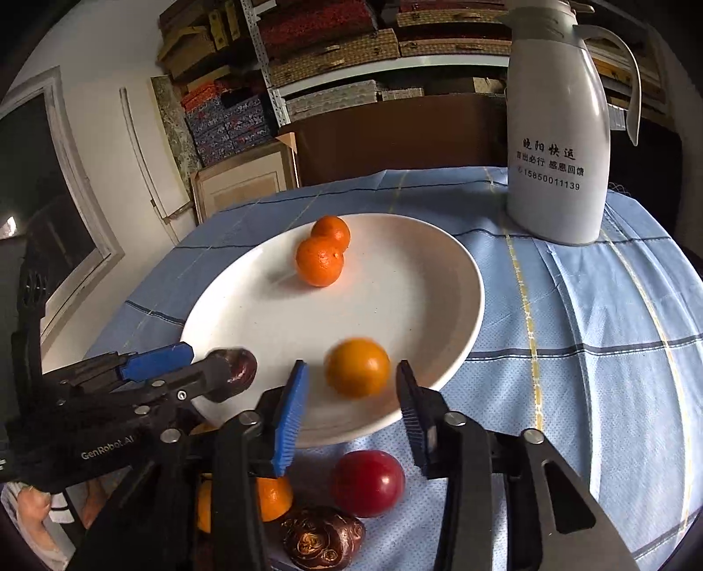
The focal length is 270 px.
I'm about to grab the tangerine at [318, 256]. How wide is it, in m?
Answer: 0.044
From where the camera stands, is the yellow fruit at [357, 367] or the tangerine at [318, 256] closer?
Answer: yellow fruit
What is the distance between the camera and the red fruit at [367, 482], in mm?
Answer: 103
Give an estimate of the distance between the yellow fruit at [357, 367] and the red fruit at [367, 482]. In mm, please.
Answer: 63
